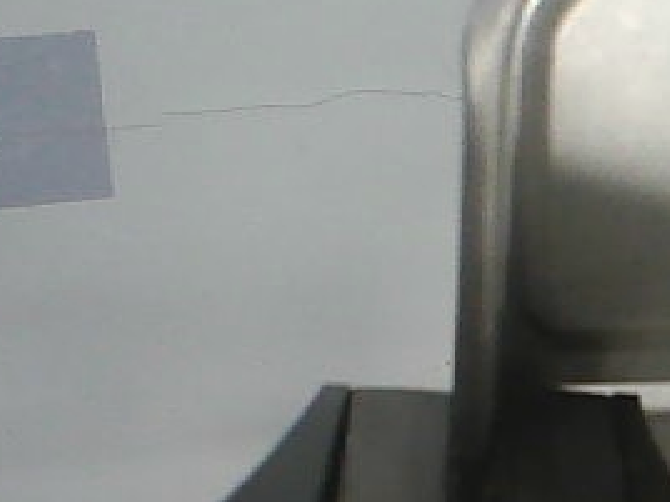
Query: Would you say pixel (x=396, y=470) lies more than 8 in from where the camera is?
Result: No
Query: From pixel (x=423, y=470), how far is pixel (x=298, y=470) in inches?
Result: 0.4
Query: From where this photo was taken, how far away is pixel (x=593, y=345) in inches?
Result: 4.7
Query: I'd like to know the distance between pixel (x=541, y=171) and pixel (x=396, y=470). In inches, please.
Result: 1.2
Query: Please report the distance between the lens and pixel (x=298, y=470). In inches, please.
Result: 4.0
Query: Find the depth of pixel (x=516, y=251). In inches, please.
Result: 4.5
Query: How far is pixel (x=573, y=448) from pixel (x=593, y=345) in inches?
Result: 0.9
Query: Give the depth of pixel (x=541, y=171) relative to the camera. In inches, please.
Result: 4.4
